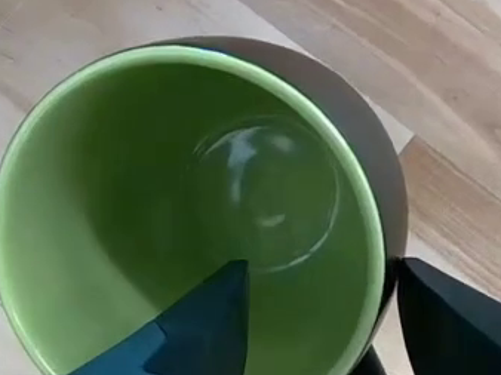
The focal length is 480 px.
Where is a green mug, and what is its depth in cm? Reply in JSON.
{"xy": [171, 211], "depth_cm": 14.6}
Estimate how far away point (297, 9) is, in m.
0.187
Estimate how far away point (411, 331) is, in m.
0.097
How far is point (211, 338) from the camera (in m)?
0.069
